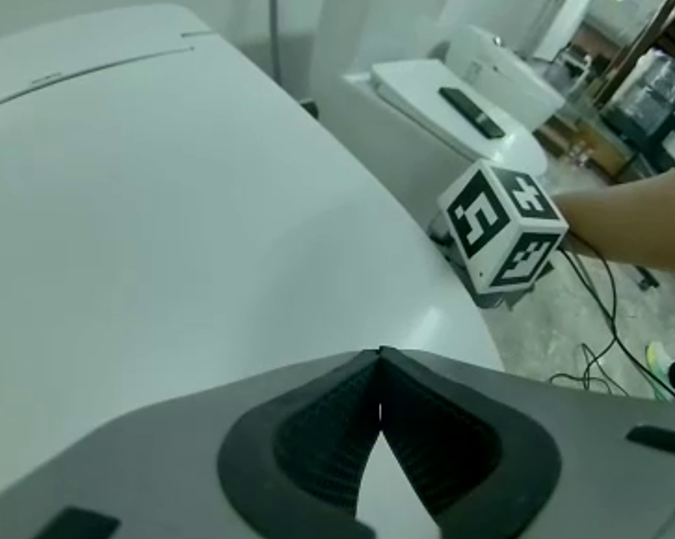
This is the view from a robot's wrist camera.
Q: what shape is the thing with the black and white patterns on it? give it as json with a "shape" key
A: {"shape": "cube"}
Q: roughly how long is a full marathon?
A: about 42.2 km
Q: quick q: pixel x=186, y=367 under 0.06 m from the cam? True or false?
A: false
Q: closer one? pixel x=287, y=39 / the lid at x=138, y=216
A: lid at x=138, y=216
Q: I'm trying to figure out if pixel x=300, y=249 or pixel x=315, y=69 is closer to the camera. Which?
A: pixel x=300, y=249
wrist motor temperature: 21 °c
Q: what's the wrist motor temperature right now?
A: the wrist motor is at 21 °c.
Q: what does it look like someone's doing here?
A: handling a toilet lid with grippers
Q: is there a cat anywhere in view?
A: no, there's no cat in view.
